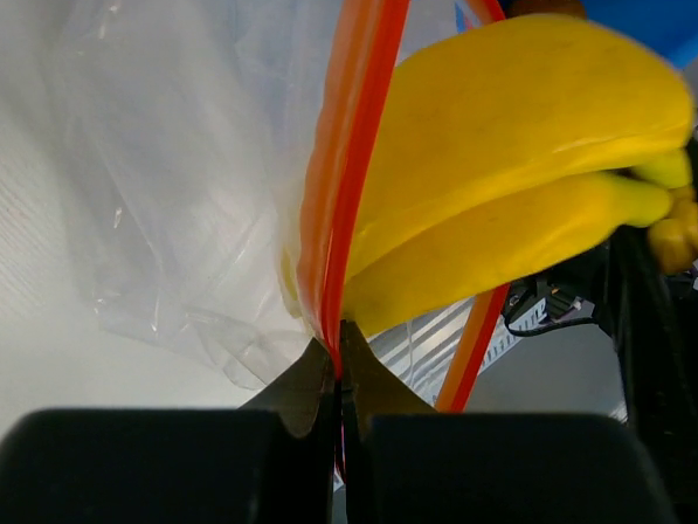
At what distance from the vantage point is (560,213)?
13.0 centimetres

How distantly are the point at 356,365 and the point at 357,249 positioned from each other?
0.040 meters

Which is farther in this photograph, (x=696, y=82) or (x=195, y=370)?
(x=696, y=82)

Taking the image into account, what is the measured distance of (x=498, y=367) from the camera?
1.917ft

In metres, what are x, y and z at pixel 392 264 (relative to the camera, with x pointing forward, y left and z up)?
(0.133, -0.013, -0.001)

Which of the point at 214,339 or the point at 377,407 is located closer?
the point at 377,407

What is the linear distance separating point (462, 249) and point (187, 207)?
0.228m

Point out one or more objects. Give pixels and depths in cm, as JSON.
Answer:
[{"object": "zip-top bag", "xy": [171, 193], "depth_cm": 29.8}, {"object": "zipper", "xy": [363, 124], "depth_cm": 11.1}]

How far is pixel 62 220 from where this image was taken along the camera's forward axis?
10.65 inches

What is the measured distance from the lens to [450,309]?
48.4 centimetres

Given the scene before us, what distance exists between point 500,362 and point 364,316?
496 millimetres

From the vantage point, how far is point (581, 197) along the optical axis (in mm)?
130

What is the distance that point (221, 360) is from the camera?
36.4 cm

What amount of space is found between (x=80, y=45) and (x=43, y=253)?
121 millimetres

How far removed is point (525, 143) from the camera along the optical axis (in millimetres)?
119

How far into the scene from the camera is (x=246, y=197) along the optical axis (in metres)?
0.324

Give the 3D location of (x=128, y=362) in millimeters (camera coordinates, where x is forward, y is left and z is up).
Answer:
(326, 160, -72)

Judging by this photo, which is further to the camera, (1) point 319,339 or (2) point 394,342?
(2) point 394,342
